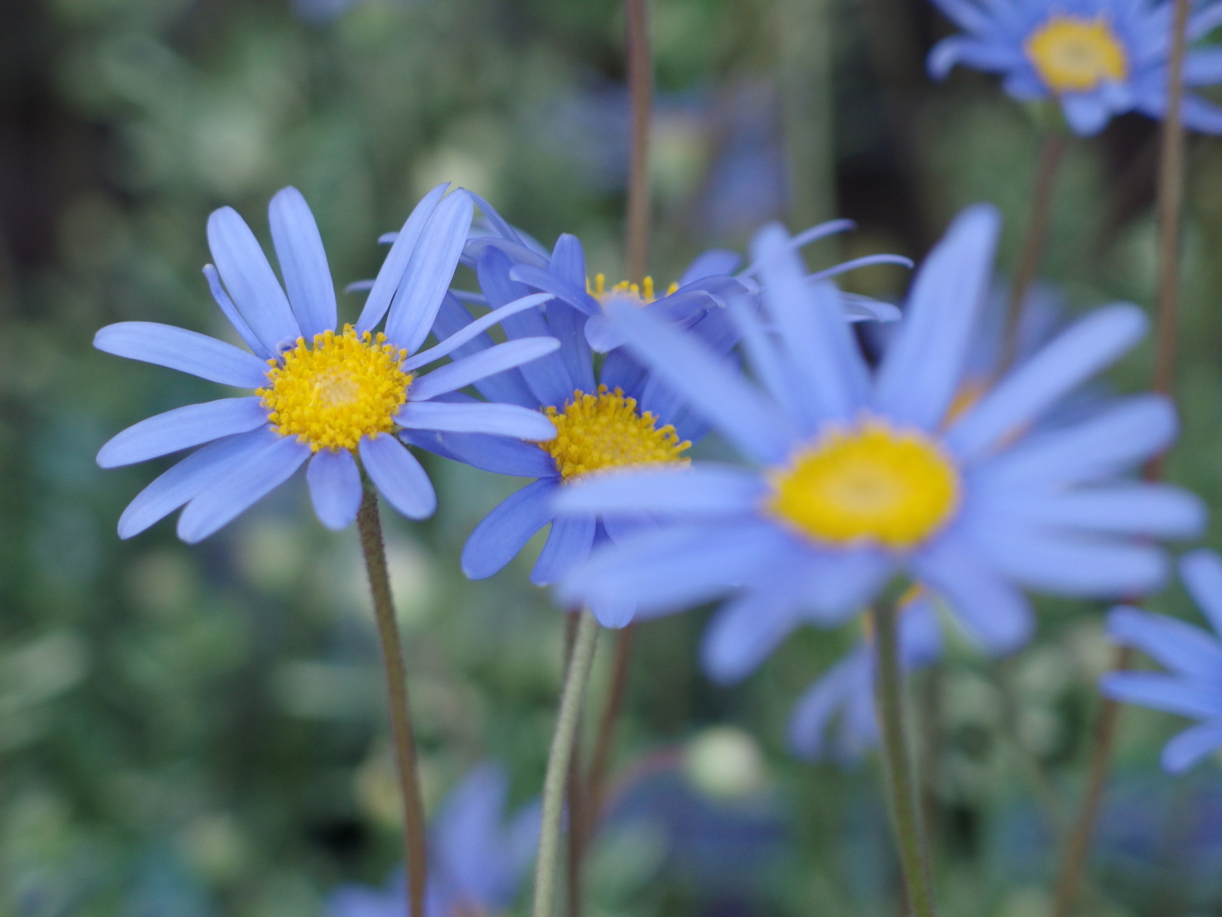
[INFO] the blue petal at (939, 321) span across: 0.004 m
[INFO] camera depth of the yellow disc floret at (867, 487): 0.088 m
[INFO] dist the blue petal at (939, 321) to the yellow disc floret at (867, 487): 0.010 m
